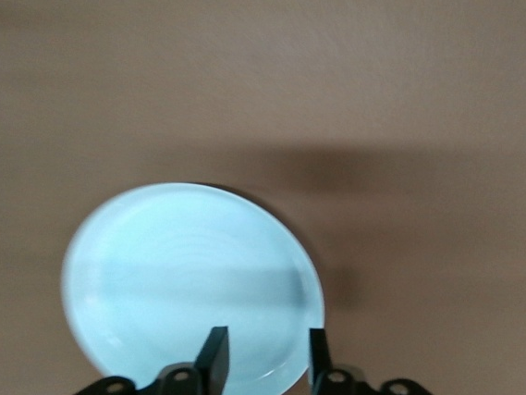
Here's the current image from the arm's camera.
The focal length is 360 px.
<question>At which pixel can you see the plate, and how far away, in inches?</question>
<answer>column 194, row 294, 11 inches</answer>
